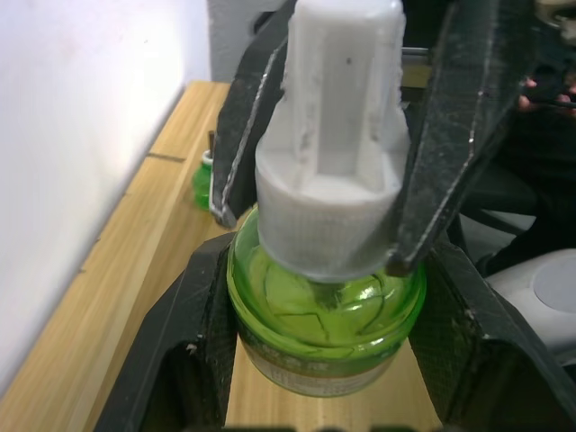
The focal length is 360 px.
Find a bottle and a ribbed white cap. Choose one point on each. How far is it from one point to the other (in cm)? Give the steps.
Bottle: at (326, 307), depth ~ 6.3 cm
Ribbed white cap: at (337, 135), depth ~ 5.3 cm
Gap across the image ~ 2.8 cm
Depth gap = 6.3 - 5.3 = 1.0 cm
Distance = sqrt(gap across the image**2 + depth gap**2) = sqrt(2.8**2 + 1.0**2) = 3.0 cm
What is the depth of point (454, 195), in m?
0.06
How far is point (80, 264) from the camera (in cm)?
29.7
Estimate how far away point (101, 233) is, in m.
0.31
